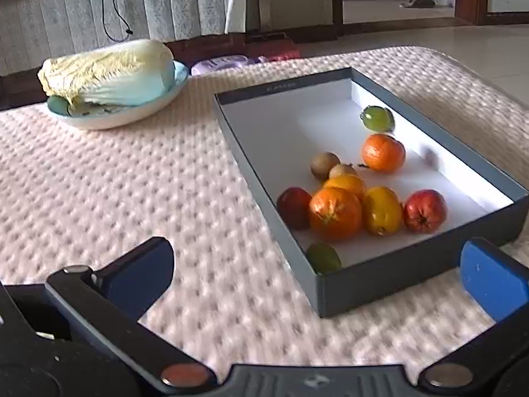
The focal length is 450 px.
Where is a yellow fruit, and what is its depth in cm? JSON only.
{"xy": [381, 209], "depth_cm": 31.8}
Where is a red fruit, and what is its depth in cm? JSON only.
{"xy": [423, 212], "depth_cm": 31.5}
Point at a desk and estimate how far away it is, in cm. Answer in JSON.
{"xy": [37, 192], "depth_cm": 39.5}
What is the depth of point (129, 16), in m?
1.69
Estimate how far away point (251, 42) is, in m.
2.12
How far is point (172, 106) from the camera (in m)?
0.56
